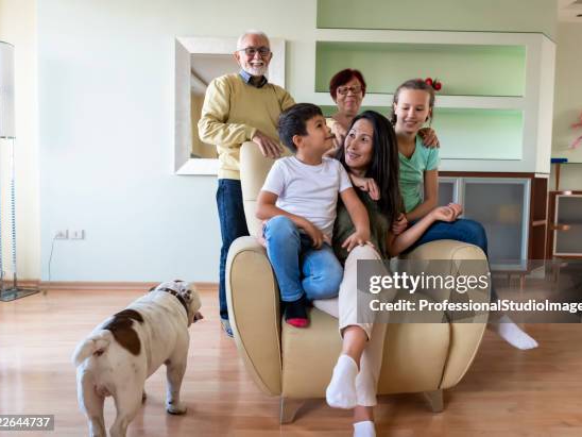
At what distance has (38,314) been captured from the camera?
3040 millimetres

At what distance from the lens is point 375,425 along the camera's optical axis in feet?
5.35

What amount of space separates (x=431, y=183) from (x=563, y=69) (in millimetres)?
3483

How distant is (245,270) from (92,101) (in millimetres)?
2667

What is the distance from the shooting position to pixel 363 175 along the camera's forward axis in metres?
1.86

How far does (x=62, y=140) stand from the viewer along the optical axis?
3712 mm

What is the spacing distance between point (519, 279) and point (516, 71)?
165 cm

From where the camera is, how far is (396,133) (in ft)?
6.81

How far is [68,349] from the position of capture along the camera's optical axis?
2.37 metres

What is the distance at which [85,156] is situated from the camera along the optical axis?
147 inches

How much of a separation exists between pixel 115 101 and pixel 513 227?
3072 millimetres

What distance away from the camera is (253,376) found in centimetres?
163

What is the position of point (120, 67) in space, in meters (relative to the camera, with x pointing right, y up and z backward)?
(-1.22, 1.08, -3.69)

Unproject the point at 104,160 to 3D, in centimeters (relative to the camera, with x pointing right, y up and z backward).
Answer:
(-135, 42, -374)

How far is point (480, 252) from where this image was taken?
65.2 inches

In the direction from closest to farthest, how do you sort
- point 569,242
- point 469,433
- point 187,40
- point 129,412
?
point 129,412, point 469,433, point 187,40, point 569,242

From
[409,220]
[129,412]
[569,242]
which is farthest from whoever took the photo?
[569,242]

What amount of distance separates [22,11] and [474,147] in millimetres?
3578

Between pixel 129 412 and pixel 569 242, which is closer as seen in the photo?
pixel 129 412

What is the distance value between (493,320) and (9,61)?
328 centimetres

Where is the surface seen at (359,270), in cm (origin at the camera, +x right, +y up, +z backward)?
(21, -16, -155)

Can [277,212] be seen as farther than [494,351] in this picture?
No

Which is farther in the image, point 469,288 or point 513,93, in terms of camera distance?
point 513,93
